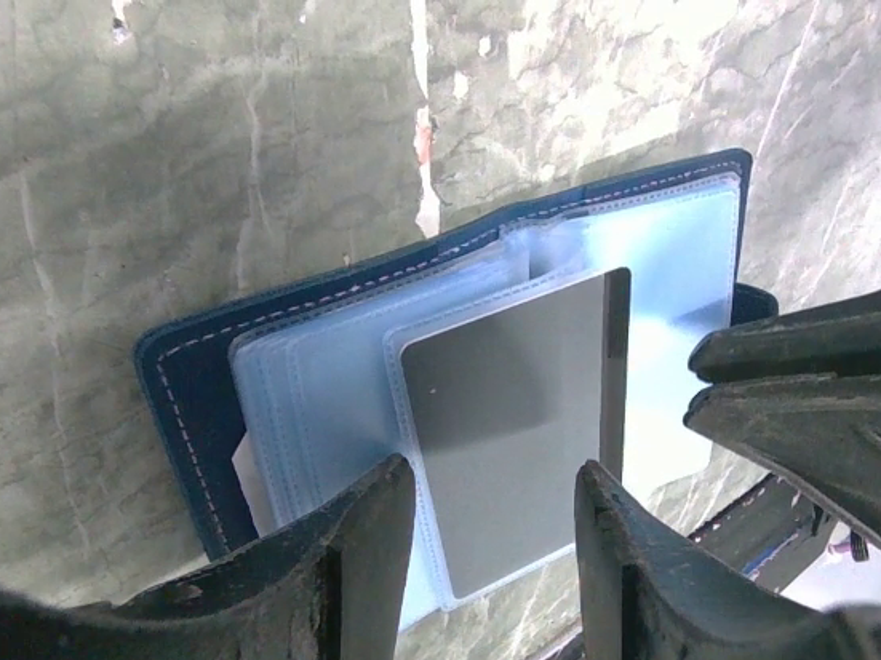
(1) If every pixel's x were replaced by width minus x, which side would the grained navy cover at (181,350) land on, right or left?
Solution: Right
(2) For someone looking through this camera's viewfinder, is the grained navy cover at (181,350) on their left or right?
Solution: Left
